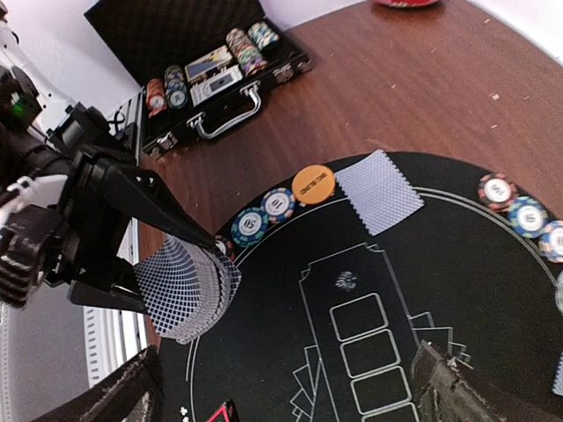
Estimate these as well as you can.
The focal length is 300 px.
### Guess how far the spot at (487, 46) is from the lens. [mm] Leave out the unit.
346

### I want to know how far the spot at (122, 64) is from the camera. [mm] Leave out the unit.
489

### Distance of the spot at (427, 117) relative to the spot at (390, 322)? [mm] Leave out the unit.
241

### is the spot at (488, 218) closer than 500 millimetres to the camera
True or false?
true

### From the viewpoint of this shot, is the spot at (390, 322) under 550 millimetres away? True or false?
true

